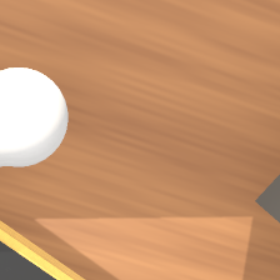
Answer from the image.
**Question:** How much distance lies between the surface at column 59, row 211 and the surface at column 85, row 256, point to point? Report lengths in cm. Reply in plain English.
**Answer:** Straight-line distance, the surface at column 59, row 211 to the surface at column 85, row 256: 1.5 cm.

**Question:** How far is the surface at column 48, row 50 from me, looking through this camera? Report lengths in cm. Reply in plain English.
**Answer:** The range from the camera to the surface at column 48, row 50 is 12.6 cm.

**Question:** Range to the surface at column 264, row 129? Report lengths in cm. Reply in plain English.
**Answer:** The surface at column 264, row 129 lies at roughly 14.4 cm from the camera.

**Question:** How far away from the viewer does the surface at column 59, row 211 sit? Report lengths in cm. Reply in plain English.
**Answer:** Seen from the camera, the surface at column 59, row 211 lies at a depth of 13.8 cm.

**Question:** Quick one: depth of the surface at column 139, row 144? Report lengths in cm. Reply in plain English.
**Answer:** Judging by eye, the surface at column 139, row 144 is 13.8 cm from the camera.

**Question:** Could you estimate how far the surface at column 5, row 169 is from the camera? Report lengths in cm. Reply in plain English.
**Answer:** The camera depth at the surface at column 5, row 169 is 13.2 cm.

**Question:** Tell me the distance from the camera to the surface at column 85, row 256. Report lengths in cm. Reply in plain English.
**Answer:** Along the camera's viewing axis, the surface at column 85, row 256 is 14.3 cm out.

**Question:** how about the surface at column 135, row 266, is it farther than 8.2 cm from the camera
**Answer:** Yes

